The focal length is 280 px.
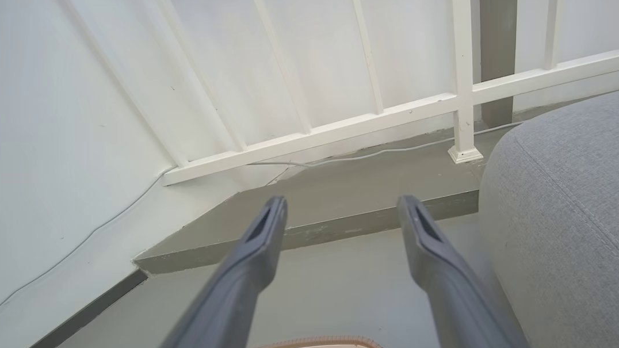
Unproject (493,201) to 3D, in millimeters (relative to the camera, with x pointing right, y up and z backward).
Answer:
(259, -38, -375)

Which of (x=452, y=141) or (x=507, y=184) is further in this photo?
(x=452, y=141)

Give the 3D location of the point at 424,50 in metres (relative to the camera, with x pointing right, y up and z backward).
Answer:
(0.336, 0.360, -0.801)

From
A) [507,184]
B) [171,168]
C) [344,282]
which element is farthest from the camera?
[171,168]

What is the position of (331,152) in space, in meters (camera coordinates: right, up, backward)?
(0.073, 0.069, -0.940)

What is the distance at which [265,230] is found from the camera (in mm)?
88

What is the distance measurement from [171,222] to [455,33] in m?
0.907

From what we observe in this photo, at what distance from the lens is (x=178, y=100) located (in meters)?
0.817

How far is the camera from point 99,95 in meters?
0.712

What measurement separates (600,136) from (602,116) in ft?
0.132

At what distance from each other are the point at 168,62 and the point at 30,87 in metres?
0.294

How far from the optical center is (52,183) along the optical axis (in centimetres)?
69.6

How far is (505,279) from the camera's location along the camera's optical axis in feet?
1.202

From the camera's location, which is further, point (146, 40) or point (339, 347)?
point (146, 40)

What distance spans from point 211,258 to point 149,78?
511 mm

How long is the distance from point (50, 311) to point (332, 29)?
1.079 metres

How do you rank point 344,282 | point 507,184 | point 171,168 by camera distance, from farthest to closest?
point 171,168
point 344,282
point 507,184

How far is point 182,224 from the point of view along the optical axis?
2.992 feet

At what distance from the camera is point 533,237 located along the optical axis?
10.92 inches

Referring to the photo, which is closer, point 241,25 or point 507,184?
point 507,184

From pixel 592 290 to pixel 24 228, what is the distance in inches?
40.15

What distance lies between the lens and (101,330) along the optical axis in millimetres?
758

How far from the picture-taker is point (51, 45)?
63.9 cm
